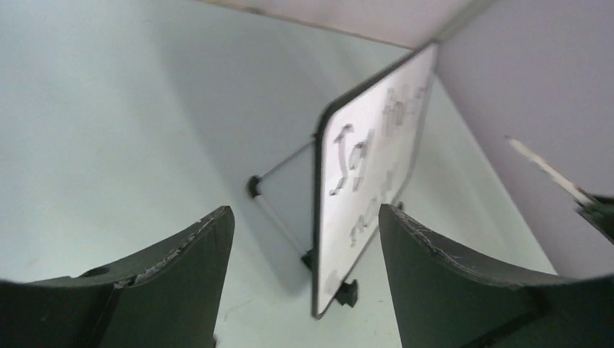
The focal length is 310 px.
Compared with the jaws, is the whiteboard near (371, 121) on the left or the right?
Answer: From what I can see, right.
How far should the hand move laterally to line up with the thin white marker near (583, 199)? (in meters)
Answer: That's 0.267 m right.
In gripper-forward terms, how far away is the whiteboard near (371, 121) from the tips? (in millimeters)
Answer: Still 112 mm.
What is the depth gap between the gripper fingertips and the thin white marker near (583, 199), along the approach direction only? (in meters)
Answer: About 0.092 m, forward only.
